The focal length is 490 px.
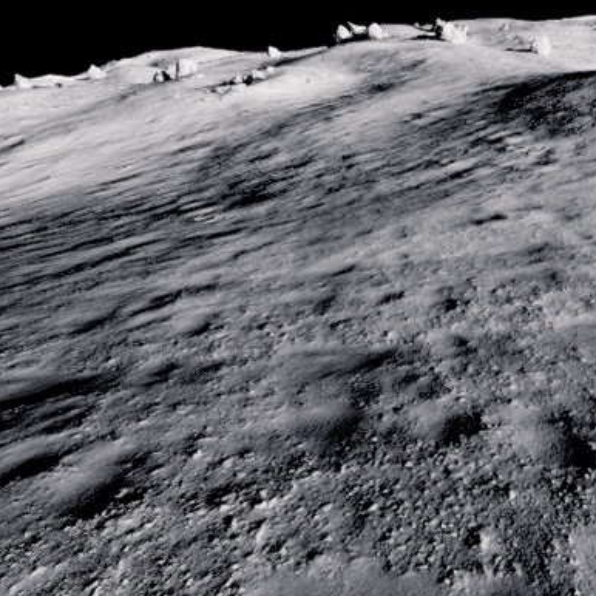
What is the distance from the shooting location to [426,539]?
340 cm

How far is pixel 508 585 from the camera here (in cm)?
294

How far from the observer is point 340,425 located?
16.6 ft

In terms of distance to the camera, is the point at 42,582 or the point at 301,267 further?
the point at 301,267

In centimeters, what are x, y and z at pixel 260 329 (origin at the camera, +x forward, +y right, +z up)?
(802, -58, -51)

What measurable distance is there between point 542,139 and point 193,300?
16.0 meters

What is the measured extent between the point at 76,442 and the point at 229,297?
184 inches

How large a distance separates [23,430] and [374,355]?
422cm

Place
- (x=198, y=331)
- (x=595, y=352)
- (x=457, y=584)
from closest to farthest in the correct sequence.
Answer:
(x=457, y=584), (x=595, y=352), (x=198, y=331)

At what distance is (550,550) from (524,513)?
371mm

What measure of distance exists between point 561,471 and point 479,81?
125 ft

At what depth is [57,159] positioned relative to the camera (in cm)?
3274

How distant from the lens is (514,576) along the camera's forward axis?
3001mm

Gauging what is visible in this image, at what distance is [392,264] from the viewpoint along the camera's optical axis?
1035 cm

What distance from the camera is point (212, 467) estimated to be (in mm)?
4572

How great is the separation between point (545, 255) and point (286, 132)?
23602 millimetres

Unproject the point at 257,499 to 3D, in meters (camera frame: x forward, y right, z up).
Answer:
(4.07, -0.32, -1.65)

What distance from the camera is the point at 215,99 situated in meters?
40.3

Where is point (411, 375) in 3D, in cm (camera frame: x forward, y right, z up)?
(598, 141, -96)

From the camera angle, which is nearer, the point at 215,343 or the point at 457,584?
the point at 457,584

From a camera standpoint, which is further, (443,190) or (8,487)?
(443,190)

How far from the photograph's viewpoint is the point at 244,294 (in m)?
9.67

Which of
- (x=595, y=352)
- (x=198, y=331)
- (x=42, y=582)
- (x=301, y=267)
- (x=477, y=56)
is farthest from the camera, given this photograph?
(x=477, y=56)
